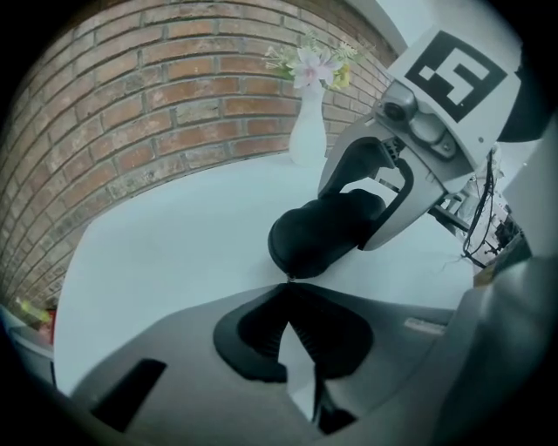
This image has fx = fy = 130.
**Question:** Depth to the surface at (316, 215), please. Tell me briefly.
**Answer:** From where the picture was taken, the surface at (316, 215) is about 13.1 cm away.

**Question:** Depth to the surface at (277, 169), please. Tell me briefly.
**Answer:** From where the picture was taken, the surface at (277, 169) is about 33.3 cm away.

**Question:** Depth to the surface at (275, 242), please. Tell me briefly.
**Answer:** From where the picture was taken, the surface at (275, 242) is about 12.7 cm away.

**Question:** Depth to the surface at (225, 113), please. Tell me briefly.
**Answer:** From where the picture was taken, the surface at (225, 113) is about 27.4 cm away.

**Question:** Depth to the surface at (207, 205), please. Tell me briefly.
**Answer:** From where the picture was taken, the surface at (207, 205) is about 22.1 cm away.

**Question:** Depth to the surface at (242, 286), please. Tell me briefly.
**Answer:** From where the picture was taken, the surface at (242, 286) is about 12.6 cm away.

